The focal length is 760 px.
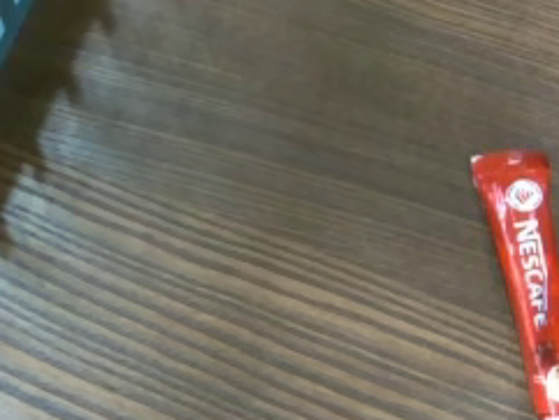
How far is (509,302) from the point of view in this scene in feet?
1.10

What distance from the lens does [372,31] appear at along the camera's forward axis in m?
0.35

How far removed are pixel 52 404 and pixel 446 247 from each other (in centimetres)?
18.3

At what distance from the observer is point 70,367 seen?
309mm

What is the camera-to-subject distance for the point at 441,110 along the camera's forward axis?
35.1 cm

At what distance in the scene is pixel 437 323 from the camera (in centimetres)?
32.9

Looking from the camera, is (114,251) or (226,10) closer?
(114,251)

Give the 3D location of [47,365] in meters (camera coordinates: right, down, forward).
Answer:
(-0.097, 0.065, 0.308)

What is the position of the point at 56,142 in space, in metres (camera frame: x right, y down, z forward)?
(-0.098, -0.029, 0.328)

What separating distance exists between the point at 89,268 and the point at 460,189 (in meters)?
0.17

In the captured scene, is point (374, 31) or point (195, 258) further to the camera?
point (374, 31)

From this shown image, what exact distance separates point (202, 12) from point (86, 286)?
0.441 feet

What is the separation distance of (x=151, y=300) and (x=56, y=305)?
40 mm

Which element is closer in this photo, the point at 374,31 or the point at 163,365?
the point at 163,365

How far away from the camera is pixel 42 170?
325 millimetres

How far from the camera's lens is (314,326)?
0.32 metres

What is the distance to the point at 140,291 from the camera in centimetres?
31.9

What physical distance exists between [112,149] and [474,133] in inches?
6.41

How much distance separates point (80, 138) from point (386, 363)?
0.17 m

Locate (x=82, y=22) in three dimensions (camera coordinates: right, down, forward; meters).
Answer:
(-0.089, -0.084, 0.341)

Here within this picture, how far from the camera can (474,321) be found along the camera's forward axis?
0.33 m
